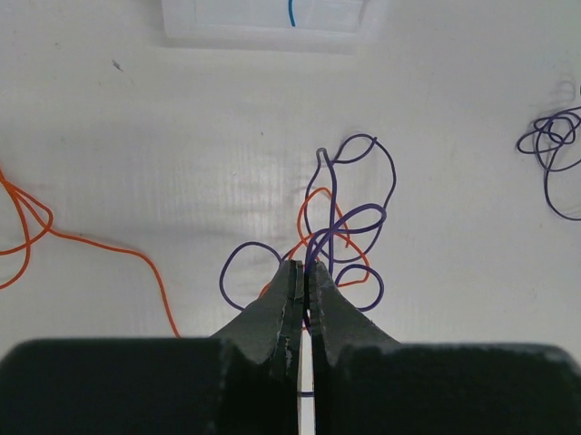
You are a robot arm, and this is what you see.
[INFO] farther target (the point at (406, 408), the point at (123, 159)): the point at (123, 159)
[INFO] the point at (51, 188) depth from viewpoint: 22.3 cm
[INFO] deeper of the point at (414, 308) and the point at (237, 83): the point at (414, 308)
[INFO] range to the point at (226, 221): 24.7 cm
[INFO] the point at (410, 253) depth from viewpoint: 28.1 cm
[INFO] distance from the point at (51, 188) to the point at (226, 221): 9.7 cm
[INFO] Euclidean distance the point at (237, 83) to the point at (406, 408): 23.7 cm
